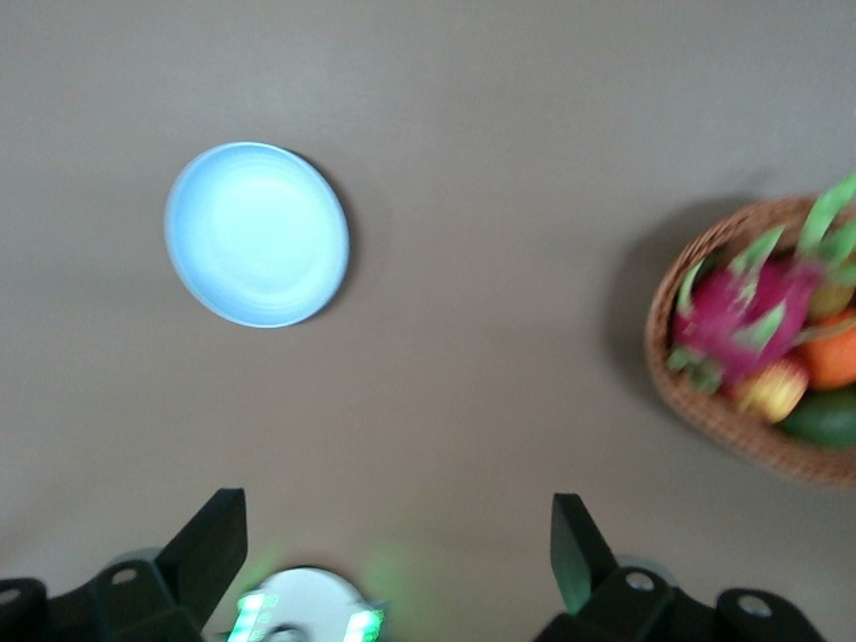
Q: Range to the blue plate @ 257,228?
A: The camera is 570mm from the blue plate @ 257,228.
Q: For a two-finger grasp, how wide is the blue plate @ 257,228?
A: Somewhere near 201mm.
